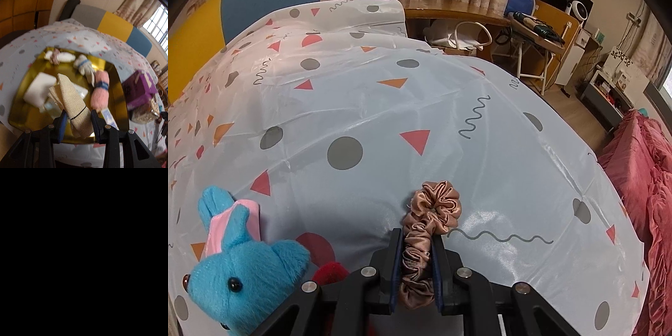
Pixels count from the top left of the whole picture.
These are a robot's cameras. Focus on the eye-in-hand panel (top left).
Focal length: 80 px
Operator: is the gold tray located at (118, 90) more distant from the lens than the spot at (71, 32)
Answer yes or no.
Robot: no
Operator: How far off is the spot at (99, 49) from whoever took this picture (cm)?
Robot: 46.7cm
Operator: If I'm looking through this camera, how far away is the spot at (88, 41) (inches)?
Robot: 17.9in
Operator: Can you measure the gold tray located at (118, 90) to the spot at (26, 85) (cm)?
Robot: 27.8cm
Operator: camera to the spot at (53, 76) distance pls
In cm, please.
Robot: 24.4cm
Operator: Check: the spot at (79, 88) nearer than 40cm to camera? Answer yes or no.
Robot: yes
